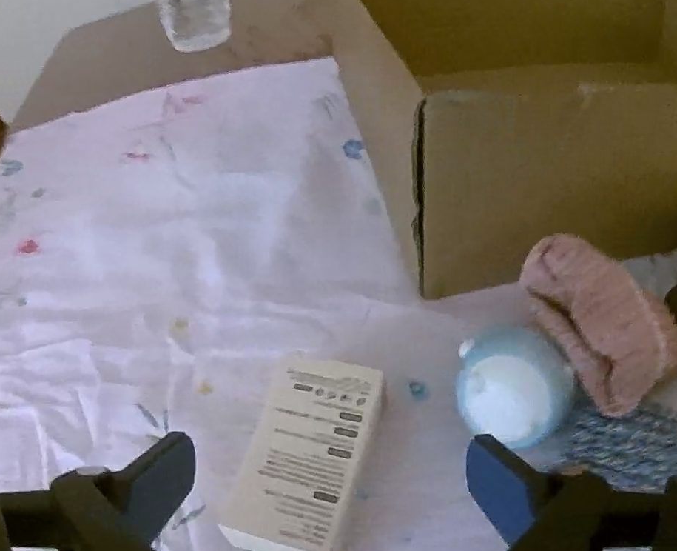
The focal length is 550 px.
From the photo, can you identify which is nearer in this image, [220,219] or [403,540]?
[403,540]

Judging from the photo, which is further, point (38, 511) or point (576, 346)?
point (576, 346)

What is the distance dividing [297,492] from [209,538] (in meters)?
0.046

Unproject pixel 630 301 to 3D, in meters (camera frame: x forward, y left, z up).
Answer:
(0.177, -0.104, -0.008)

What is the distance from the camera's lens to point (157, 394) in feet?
0.770

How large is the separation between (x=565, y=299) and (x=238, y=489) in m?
0.132

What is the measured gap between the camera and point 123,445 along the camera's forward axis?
0.218 meters

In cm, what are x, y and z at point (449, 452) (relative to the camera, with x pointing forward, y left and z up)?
(20.7, -4.4, -6.9)

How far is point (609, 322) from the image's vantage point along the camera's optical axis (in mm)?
168

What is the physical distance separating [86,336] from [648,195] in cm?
28.3

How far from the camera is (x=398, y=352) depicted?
24.0cm

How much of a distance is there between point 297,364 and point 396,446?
0.169 feet

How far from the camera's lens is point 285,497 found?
0.176 meters

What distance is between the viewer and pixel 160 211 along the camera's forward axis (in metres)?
0.318

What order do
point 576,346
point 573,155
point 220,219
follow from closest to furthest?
point 576,346
point 573,155
point 220,219

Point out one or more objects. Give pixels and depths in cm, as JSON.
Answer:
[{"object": "floral cloth", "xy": [103, 258], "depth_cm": 29.9}]

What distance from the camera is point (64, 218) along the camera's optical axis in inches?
12.96

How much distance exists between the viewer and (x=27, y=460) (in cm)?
21.6
